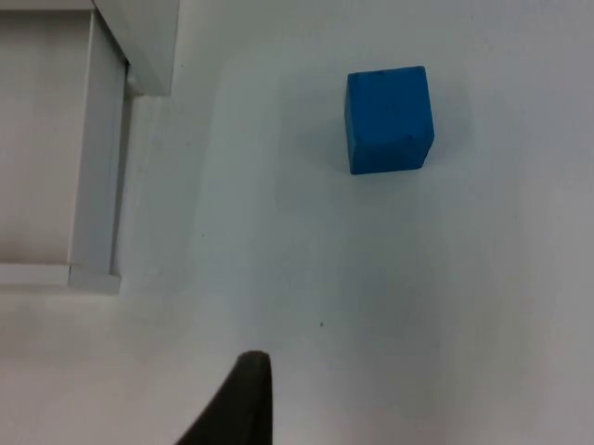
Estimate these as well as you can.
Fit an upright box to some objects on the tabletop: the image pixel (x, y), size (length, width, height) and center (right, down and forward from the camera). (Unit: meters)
- blue cube: [390, 126], [0.051, 0.051, 0.050], [0.058, -0.064, 0.377] m

